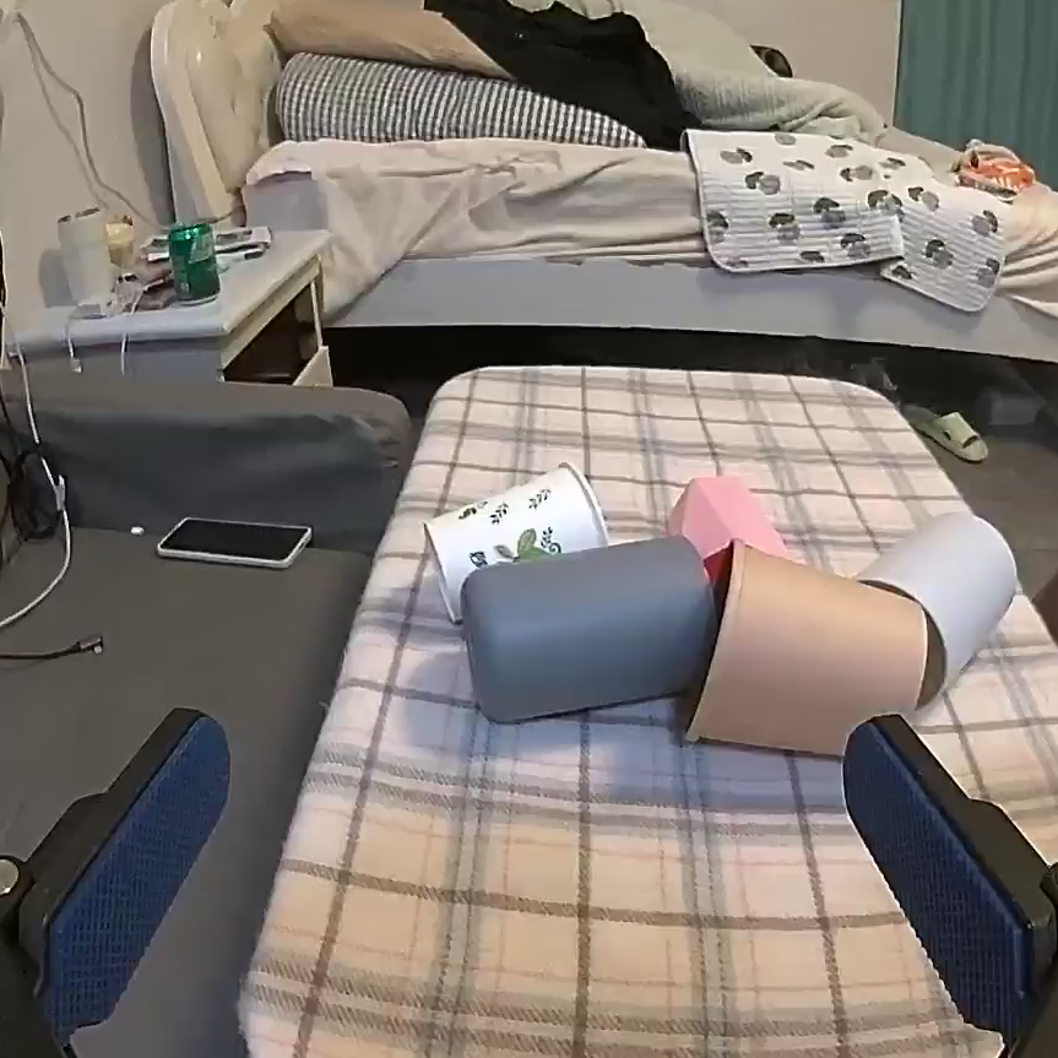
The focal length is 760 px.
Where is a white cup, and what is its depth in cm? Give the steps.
Position in the image: (551, 514)
Edges: (438, 572), (599, 505)
Size in the image = √((599 - 438)² + (572 - 505)²) = 174 px
Physical size ≈ 8.4 cm
Depth = focal length · physical size / size in the image = 760 · 8.4 / 174 = 36.7 cm
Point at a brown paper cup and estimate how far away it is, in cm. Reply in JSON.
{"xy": [817, 652], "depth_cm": 27.2}
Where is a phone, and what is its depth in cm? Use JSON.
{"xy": [196, 536], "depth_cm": 76.3}
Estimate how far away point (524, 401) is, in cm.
60.1
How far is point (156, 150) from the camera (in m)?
1.262
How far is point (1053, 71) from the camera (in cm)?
223.2
